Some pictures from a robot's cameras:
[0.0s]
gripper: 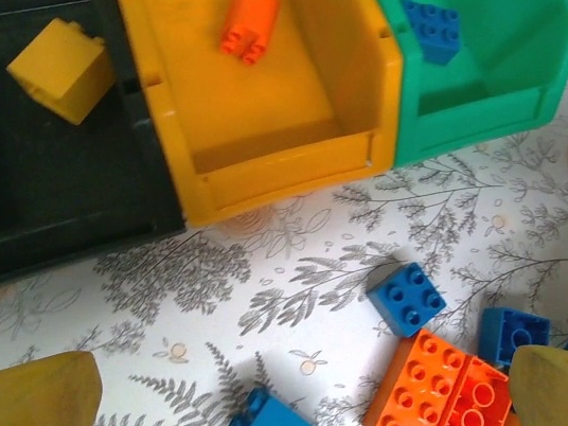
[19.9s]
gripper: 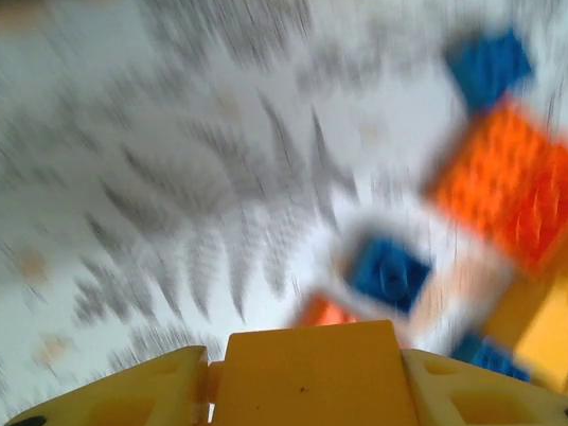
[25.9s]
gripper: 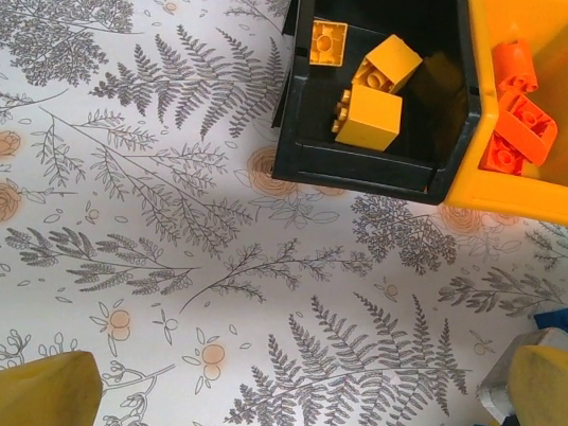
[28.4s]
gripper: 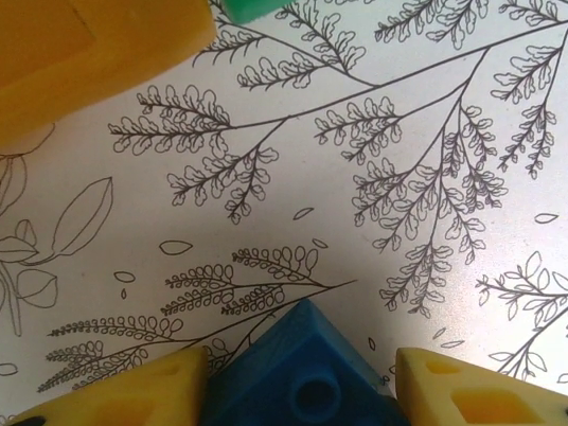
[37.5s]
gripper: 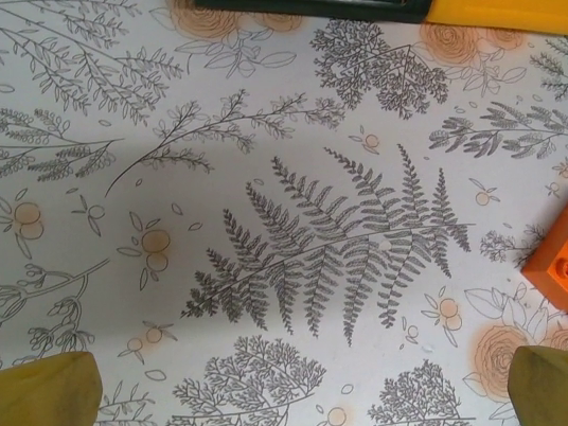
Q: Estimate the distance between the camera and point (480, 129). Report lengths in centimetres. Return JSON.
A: {"value_cm": 24.3}
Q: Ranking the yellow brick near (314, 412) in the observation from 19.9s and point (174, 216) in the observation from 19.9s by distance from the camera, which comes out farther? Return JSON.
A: {"value": "point (174, 216) in the observation from 19.9s"}
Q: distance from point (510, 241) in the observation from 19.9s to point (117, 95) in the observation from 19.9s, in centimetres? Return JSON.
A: {"value_cm": 20.8}
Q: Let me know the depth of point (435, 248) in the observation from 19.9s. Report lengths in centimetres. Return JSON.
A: {"value_cm": 22.0}
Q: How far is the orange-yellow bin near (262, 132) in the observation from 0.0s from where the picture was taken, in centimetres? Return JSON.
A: {"value_cm": 26.2}
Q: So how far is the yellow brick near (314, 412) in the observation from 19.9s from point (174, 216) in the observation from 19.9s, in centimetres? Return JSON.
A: {"value_cm": 15.2}
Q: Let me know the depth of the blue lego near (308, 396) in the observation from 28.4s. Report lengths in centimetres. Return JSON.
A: {"value_cm": 7.7}
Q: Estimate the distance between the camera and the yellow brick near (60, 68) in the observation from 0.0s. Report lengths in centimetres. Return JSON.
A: {"value_cm": 22.1}
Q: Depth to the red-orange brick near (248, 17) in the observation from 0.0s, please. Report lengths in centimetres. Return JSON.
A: {"value_cm": 24.8}
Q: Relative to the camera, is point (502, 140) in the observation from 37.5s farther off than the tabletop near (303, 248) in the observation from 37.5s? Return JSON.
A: {"value": true}
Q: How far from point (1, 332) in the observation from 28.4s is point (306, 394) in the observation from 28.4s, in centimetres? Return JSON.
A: {"value_cm": 7.0}
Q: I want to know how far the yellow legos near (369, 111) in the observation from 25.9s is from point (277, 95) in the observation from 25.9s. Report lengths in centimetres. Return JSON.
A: {"value_cm": 7.5}
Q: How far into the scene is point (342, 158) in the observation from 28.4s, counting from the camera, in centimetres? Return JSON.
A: {"value_cm": 9.2}
